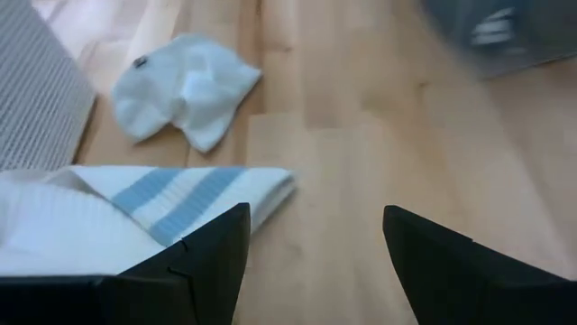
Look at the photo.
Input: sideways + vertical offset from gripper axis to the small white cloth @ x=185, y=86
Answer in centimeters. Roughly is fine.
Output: Left: 9 centimeters, then up: 4 centimeters.
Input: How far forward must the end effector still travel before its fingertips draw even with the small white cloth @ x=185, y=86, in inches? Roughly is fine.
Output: Approximately 5 inches.
